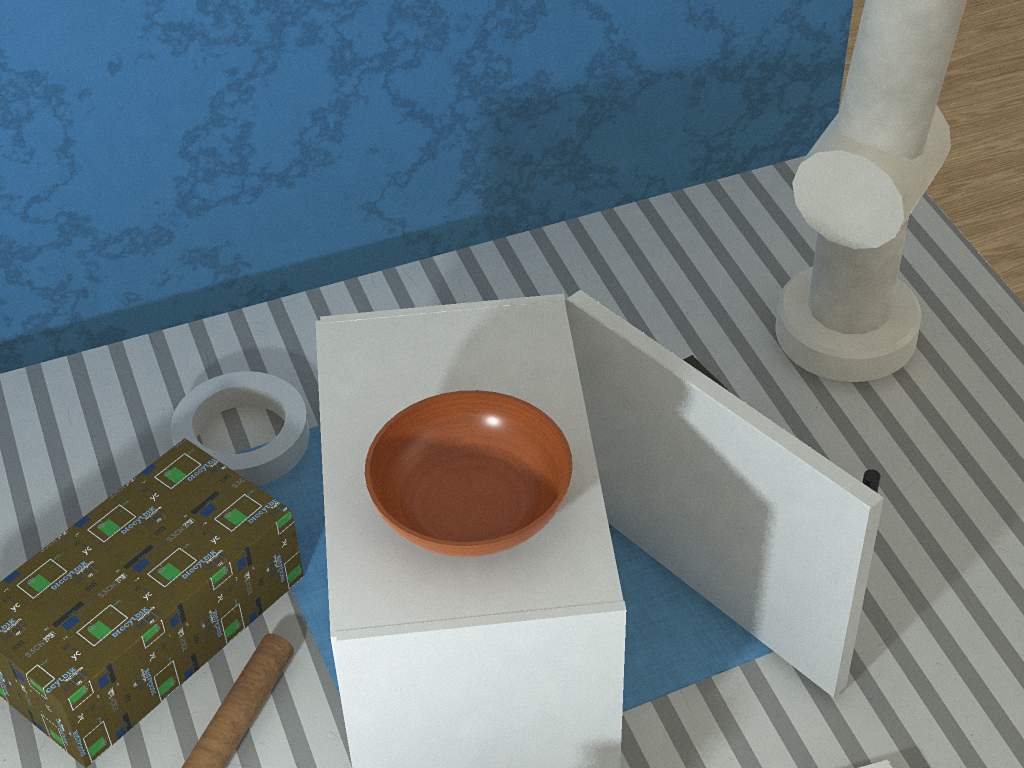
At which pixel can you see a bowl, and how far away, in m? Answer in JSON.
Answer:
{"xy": [468, 472], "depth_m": 1.104}

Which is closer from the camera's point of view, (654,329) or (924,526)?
(924,526)

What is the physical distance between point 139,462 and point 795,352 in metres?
0.552

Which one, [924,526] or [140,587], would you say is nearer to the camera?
[140,587]

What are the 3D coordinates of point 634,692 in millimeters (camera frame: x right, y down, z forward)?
(88, 221, 1240)

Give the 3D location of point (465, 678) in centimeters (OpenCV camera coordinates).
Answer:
(-2.9, 18.1, 106.1)

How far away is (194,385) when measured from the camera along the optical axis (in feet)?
4.822

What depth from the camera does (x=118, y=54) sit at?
1.422 m

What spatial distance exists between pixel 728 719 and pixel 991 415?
37.7cm

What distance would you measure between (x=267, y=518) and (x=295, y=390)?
192 millimetres

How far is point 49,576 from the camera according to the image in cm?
122.5

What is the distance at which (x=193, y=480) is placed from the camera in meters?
1.286

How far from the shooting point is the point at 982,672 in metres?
1.247

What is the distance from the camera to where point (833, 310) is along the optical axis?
1.433m

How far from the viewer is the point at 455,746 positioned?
1.113m

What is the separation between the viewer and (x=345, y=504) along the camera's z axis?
1093mm

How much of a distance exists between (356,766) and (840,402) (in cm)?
54.1

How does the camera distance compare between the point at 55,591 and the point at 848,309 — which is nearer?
the point at 55,591
